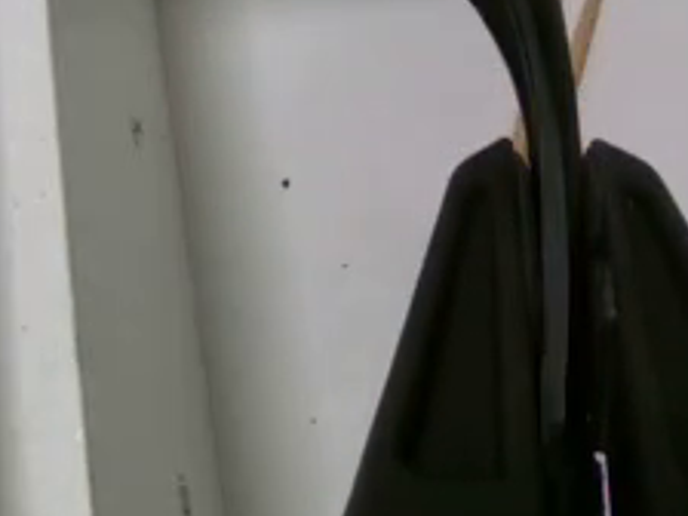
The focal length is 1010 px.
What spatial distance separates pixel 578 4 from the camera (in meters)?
0.35

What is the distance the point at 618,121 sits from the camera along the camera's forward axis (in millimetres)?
333

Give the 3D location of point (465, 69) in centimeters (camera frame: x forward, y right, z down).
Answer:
(34.5, 4.2, -6.5)

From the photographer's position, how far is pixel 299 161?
1.116 ft

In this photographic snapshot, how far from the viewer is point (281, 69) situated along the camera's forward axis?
13.83 inches

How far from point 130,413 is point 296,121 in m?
0.15

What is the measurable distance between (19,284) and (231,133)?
0.16 meters

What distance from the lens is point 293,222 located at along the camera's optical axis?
1.096ft

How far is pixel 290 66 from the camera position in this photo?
35.1 centimetres

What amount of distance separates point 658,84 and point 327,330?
14.2 centimetres

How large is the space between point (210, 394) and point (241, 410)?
0.01 m

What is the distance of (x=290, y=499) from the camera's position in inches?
12.11

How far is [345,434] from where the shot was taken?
31.1cm

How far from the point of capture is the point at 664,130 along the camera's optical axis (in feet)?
1.09

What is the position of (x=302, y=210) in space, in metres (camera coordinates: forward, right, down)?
(0.335, -0.013, -0.016)

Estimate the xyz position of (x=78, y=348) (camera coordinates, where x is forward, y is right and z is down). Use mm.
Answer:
(188, -46, 16)
